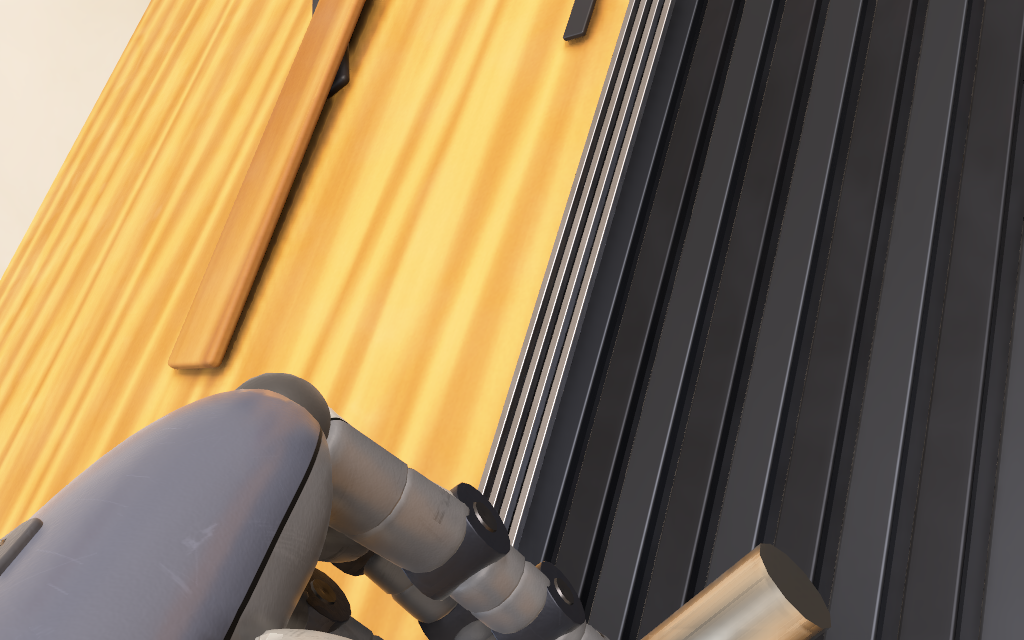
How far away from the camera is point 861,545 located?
0.726 ft

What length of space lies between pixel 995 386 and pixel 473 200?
243 millimetres

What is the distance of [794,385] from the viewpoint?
0.256 metres

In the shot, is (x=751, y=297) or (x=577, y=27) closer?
(x=751, y=297)

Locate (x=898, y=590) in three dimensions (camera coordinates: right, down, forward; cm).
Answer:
(9.0, 6.3, 21.5)

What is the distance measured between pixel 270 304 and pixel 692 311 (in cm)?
26.7

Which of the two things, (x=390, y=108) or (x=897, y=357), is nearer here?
(x=897, y=357)

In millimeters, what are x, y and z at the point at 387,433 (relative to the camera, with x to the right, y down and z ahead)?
(-51, 46, 377)

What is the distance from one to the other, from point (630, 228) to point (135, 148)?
52.8 cm

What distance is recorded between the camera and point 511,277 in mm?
374

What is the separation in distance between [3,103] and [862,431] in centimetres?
187.0

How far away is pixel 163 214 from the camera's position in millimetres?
622

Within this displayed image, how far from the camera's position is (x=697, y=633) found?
0.541 feet

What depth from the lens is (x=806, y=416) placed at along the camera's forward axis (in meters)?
0.245

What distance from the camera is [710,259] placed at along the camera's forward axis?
0.290m

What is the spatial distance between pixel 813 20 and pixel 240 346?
31.7 centimetres

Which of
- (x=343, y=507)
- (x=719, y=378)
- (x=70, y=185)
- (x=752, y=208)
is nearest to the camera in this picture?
(x=343, y=507)

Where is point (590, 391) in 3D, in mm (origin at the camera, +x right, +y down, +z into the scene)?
(25, 23, 296)

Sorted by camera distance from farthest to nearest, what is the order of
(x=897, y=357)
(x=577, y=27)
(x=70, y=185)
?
(x=70, y=185) > (x=577, y=27) > (x=897, y=357)

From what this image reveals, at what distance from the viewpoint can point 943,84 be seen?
10.51 inches

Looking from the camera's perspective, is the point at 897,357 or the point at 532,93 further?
the point at 532,93

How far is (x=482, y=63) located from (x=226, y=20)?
349mm

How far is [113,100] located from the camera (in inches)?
31.70
